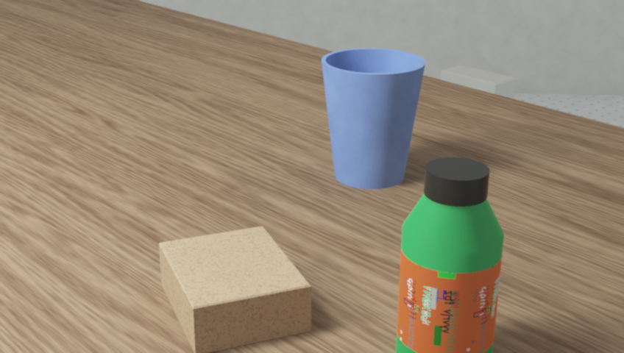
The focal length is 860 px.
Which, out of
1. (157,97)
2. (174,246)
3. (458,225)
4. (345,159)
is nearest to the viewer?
(458,225)

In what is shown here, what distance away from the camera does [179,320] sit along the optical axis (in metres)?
0.47

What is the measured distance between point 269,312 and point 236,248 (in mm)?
56

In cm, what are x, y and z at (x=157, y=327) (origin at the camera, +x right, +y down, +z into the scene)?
(-8.4, 8.2, 47.0)

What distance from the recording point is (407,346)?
428 mm

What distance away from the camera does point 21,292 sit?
1.654 feet

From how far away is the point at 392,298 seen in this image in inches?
19.69

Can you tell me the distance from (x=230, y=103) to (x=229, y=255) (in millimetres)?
384

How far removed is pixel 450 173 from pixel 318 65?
601mm

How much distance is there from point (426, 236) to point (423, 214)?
11 mm

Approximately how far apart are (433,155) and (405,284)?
0.31 meters

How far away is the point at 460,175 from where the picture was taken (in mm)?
398

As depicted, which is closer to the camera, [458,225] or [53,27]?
[458,225]

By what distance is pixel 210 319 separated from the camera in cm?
43.9

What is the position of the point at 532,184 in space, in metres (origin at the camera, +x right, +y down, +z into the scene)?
(0.169, 0.006, 0.661)

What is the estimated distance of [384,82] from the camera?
1.999 ft

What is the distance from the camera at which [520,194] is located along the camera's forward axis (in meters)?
0.64

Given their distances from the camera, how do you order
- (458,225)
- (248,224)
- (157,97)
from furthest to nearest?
(157,97)
(248,224)
(458,225)

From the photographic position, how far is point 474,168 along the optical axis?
40.6cm

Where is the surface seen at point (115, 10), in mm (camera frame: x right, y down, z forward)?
(-289, -244, 1270)

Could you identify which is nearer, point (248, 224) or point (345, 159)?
point (248, 224)

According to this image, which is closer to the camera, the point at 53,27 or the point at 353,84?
the point at 353,84

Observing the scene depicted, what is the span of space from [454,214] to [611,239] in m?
0.22
